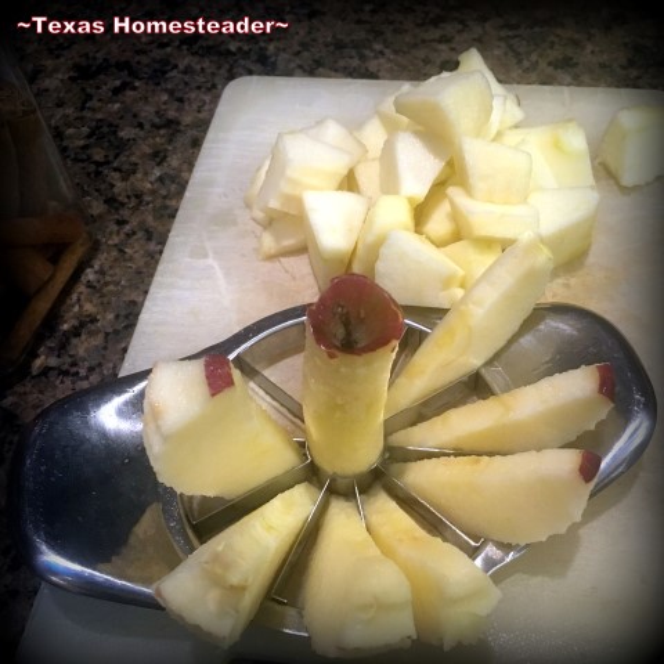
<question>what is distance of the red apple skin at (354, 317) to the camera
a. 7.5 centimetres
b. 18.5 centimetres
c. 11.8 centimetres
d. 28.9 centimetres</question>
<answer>d.</answer>
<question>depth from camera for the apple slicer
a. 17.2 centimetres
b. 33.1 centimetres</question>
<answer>b.</answer>
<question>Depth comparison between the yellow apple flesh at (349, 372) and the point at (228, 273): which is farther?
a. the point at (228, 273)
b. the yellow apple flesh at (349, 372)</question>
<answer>a.</answer>
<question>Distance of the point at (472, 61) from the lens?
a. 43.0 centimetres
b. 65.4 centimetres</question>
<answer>a.</answer>
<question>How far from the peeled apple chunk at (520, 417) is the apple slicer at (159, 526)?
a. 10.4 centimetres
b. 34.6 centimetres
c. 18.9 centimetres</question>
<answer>a.</answer>
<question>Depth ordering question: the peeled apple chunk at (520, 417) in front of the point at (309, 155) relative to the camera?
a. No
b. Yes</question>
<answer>b.</answer>
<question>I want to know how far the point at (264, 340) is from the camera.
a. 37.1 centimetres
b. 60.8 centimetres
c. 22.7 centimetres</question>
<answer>a.</answer>
